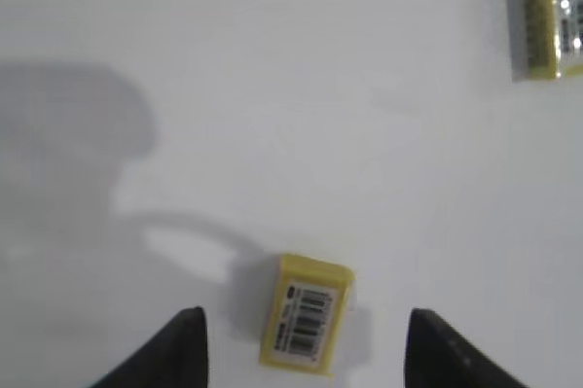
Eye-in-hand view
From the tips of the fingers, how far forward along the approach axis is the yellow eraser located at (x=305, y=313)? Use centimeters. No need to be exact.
2 centimeters
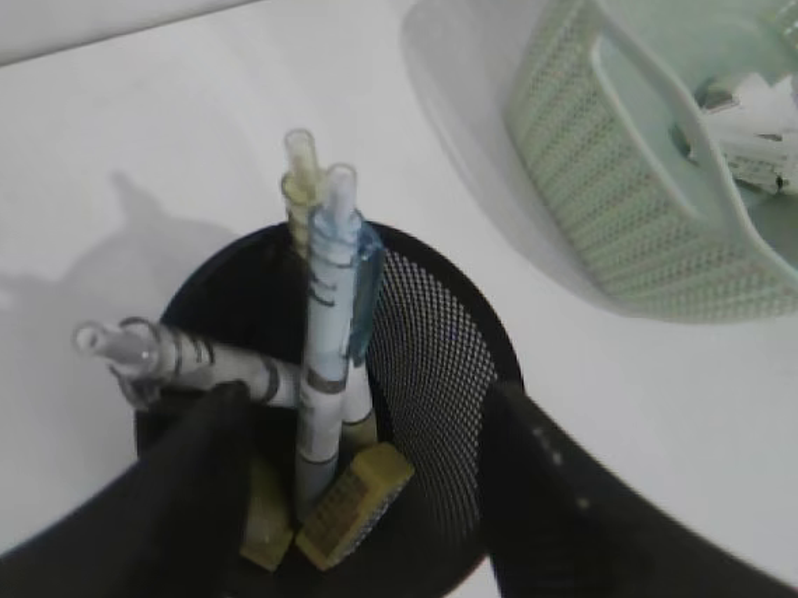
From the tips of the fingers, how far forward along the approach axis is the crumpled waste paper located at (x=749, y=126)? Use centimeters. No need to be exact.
21 centimeters
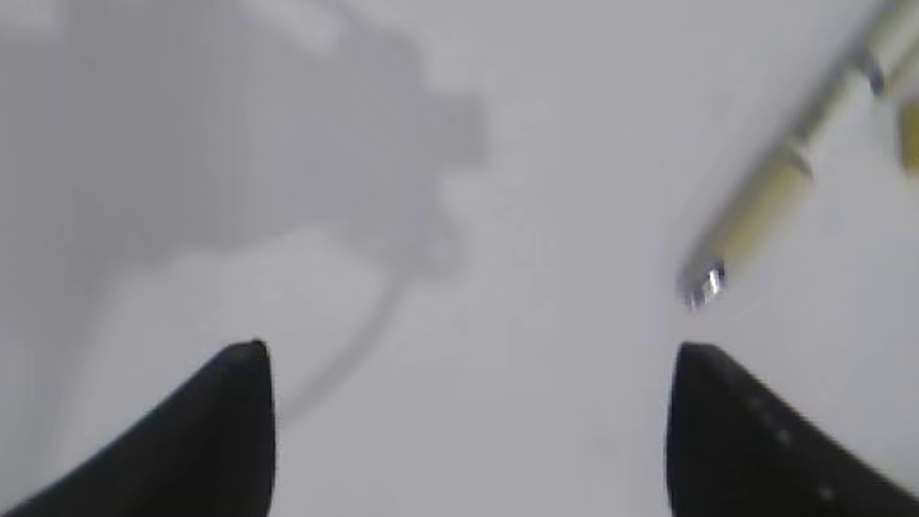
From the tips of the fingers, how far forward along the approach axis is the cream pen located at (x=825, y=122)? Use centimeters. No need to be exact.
14 centimeters
